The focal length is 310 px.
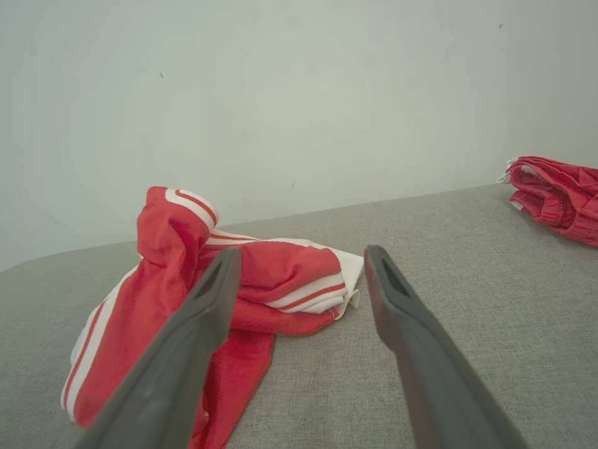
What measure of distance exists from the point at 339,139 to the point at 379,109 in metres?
0.087

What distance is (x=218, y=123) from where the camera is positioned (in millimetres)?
619

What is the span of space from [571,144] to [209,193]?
0.695 m

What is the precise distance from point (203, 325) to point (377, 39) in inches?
22.76

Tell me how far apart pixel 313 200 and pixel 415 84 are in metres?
0.278

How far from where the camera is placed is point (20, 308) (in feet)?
1.235

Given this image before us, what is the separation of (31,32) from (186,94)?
31.2 cm

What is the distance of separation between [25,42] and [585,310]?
0.923 m

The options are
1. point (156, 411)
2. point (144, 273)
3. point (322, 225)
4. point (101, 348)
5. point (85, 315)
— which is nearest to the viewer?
point (156, 411)

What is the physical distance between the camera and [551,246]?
0.896 feet

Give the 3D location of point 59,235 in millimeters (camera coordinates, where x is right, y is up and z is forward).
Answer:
(-579, -27, 771)

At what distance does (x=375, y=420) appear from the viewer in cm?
17.4

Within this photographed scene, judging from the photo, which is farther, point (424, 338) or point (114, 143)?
point (114, 143)

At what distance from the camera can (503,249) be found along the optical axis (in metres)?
0.285

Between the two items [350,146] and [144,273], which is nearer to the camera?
[144,273]

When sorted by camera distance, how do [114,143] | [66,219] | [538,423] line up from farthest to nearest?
[66,219] → [114,143] → [538,423]

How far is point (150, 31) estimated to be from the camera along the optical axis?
1.880 feet

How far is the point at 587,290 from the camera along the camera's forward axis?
0.724 feet

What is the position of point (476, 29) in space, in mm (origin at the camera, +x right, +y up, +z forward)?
(285, 312, 498)

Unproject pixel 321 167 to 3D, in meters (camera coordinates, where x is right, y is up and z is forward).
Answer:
(0.046, 0.113, 0.623)

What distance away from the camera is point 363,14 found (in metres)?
0.517

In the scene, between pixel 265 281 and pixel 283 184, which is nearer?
pixel 265 281

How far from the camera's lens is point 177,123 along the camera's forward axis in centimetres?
63.0
